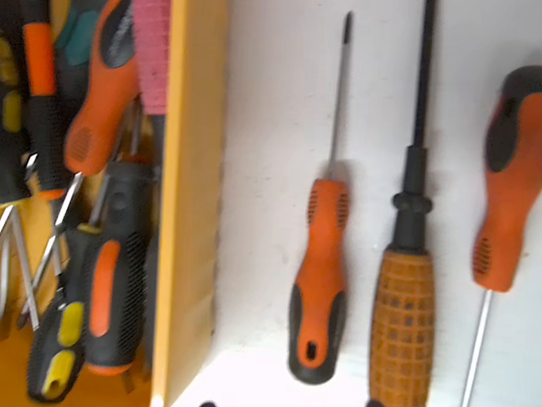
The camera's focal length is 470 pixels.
what depth is the spot at (x=280, y=216) at
In millimeters, please. Roughly is fine. Use a full sentence.
Answer:
The camera is separated from the spot at (x=280, y=216) by 230mm.
Tell me how far into the scene the spot at (x=313, y=2) sits, measured from the camera. In millimeters, please. Roughly is fine. Use a full sentence.
Answer:
Measured from the camera, the spot at (x=313, y=2) is 217mm away.
Estimate the distance between the camera and the spot at (x=81, y=214). In millimeters, please. Roughly is fine. Use a full sentence.
Answer:
From the lens, the spot at (x=81, y=214) is about 258mm away.
For this image, is the camera closer to the spot at (x=6, y=349) or not, when compared with the spot at (x=7, y=110)? Yes or no?
Answer:
no
